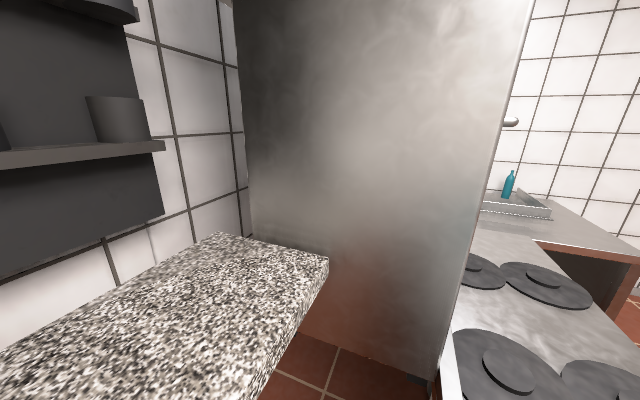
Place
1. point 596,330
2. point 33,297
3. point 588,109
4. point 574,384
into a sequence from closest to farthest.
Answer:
point 33,297 < point 574,384 < point 596,330 < point 588,109

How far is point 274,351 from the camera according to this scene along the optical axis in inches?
15.07

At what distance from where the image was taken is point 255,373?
0.335 m

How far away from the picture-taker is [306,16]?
488 millimetres

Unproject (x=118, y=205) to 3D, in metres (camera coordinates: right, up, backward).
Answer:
(-0.545, -0.015, -0.620)

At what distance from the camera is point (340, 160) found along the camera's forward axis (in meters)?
0.556

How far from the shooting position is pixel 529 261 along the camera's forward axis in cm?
124.3

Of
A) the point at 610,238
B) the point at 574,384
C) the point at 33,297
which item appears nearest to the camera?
the point at 33,297

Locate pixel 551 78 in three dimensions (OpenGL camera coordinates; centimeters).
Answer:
(202.8, 106.4, -200.8)

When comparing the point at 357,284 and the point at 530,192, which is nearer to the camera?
the point at 357,284

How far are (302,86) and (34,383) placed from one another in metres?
0.663

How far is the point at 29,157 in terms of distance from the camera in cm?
41.3

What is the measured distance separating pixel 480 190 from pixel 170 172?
0.992m

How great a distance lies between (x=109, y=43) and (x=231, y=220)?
32.71 inches

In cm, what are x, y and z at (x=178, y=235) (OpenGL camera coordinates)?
(-58.4, -14.6, -94.5)

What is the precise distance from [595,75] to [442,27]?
2656 millimetres

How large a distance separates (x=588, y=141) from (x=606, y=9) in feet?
3.305

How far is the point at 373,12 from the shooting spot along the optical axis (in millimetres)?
442

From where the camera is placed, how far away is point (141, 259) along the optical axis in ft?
2.694

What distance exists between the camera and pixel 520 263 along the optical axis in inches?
47.25

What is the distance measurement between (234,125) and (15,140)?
771mm

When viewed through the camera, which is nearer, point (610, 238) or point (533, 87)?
point (610, 238)

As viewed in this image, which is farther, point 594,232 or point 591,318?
point 594,232
